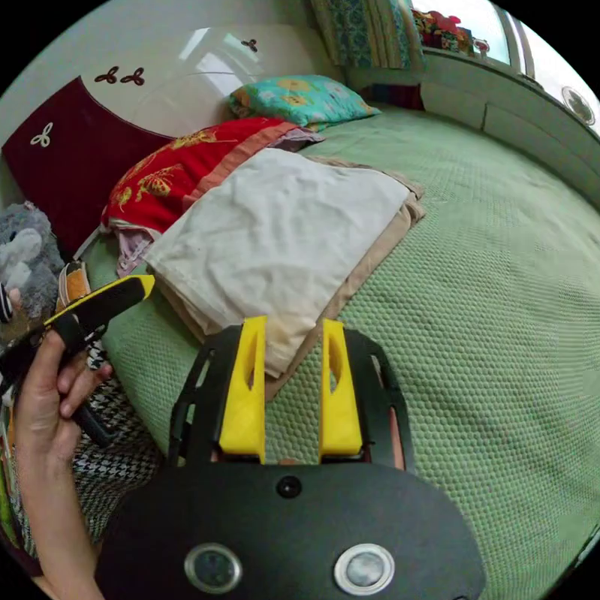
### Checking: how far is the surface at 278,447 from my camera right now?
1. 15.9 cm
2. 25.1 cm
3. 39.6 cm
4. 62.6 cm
1.

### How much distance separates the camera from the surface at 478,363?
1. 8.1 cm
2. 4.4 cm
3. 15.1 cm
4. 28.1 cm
3.

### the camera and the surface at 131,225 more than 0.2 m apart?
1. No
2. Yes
2.

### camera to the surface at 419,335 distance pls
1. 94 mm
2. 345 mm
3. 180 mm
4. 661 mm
3.

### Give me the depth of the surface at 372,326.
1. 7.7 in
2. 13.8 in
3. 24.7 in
1.

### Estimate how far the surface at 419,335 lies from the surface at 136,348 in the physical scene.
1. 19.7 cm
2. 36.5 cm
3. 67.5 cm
2.

